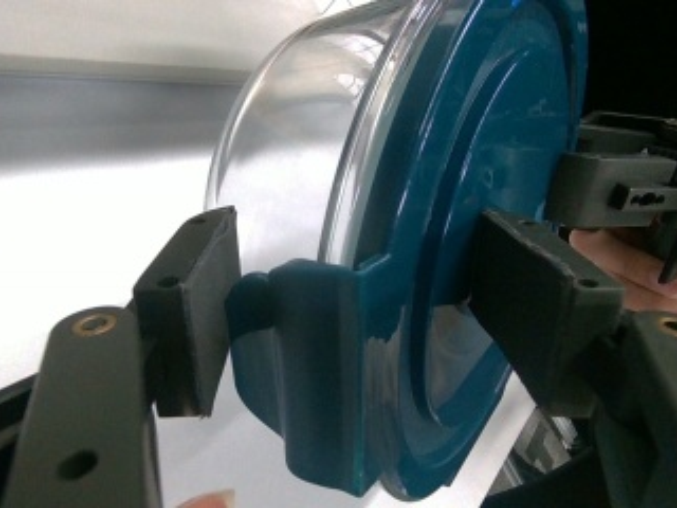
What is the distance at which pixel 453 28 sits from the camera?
8.9 centimetres

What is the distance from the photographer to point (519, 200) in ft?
0.458

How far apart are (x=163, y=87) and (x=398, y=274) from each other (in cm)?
21.7

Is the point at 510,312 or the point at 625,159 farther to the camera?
the point at 625,159

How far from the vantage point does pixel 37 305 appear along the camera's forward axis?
0.537 feet

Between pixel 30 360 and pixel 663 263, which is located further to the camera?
pixel 663 263

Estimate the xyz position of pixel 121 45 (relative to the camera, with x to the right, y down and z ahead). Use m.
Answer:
(-0.108, -0.103, 0.224)

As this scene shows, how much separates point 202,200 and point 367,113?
0.542 ft

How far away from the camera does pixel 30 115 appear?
193 mm

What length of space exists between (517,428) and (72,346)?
1.121 feet

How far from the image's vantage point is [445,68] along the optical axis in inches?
3.43

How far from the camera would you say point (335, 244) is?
0.092m

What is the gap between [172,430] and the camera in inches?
6.96

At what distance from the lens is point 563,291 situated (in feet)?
0.258

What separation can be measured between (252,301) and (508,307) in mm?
54

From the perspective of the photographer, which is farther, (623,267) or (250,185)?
(623,267)

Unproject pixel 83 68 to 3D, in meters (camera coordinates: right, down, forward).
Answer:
(-0.118, -0.086, 0.209)

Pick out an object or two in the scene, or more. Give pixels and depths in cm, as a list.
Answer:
- matte teal plastic lid (491, 147): 11.0 cm
